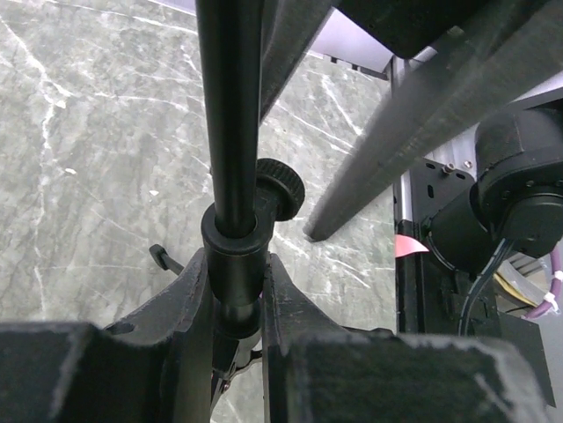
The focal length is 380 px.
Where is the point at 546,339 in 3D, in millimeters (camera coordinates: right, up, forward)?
(226, -109, 334)

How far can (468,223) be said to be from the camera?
30.1 centimetres

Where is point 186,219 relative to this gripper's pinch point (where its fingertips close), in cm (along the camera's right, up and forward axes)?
(-6.0, 1.2, 14.9)

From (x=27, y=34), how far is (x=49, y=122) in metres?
0.12

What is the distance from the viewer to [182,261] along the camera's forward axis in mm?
278

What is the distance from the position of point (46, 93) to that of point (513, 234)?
0.39 metres

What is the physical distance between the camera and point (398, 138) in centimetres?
10.2

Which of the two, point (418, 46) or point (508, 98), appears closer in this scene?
point (508, 98)

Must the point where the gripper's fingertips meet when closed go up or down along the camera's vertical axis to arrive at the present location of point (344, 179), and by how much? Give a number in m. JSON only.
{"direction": "up", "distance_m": 0.028}

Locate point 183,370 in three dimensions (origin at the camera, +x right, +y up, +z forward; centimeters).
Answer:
(-1.6, -2.6, 6.1)

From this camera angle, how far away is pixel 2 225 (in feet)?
0.83

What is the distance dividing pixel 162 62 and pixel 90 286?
0.813ft

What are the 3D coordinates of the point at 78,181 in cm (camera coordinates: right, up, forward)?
(-15.9, 2.3, 28.7)

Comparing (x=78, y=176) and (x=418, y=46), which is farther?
(x=78, y=176)

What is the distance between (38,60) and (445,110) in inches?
15.04

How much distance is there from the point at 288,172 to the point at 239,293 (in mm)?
39

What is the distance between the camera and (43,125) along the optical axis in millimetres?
305

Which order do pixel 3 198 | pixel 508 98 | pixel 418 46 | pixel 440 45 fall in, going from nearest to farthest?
pixel 508 98, pixel 440 45, pixel 418 46, pixel 3 198

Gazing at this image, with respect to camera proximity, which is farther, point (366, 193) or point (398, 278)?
point (398, 278)

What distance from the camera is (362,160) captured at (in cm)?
11.3

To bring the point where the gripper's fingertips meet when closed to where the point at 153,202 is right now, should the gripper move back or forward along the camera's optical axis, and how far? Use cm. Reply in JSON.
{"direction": "forward", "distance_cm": 14.8}

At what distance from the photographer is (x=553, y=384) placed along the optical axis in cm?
31.2

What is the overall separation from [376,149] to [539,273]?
345 millimetres

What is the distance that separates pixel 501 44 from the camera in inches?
3.47

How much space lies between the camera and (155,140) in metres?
0.33

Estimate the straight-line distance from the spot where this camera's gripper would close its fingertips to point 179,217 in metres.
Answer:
0.16

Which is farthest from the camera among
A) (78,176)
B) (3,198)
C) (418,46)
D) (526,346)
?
(526,346)
